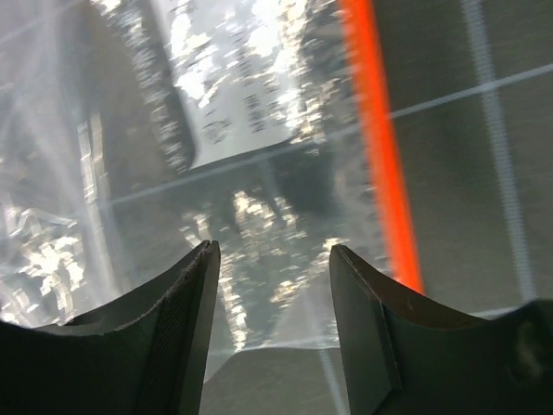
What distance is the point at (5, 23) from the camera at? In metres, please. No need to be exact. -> 0.21 m
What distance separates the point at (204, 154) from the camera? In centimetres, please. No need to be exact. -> 20 cm
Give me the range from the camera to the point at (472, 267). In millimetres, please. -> 177 mm
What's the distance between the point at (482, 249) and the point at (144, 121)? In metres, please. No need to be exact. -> 0.19 m
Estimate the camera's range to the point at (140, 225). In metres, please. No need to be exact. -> 0.22 m
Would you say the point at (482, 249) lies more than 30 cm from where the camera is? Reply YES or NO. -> NO
